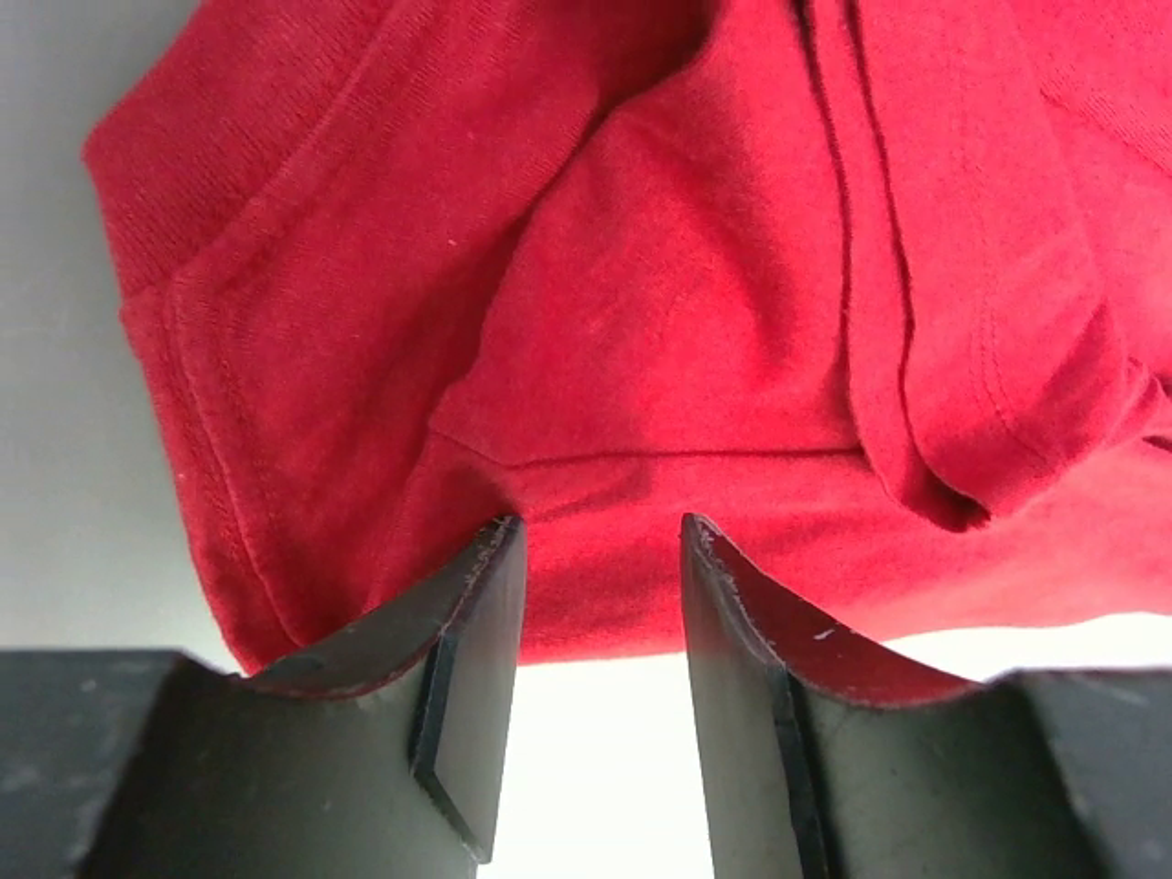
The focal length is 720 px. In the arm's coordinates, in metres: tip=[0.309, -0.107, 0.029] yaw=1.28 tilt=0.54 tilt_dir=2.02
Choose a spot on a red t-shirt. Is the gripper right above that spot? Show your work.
Red t-shirt: at (733, 330)
Where the gripper would land: (599, 531)
Error right in the image ≈ 0.028 m
Error up in the image ≈ 0.041 m
Image right, in the arm's axes = (cos(yaw), sin(yaw)) = (cos(1.28), sin(1.28)) = (0.287, 0.958)
Image up, in the arm's axes = (-sin(yaw), cos(yaw)) = (-0.958, 0.287)
Move = error right × image right + error up × image up = 0.028 × (0.287, 0.958) + 0.041 × (-0.958, 0.287) = (-0.031, 0.039) m
New position = tip + move = (0.309, -0.107) + (-0.031, 0.039) = (0.278, -0.068) m
Length of the move = √((-0.031)² + 0.039²) = 0.050 m
Lined up (within 0.02 m)? 0.050 ≥ 0.02, so no
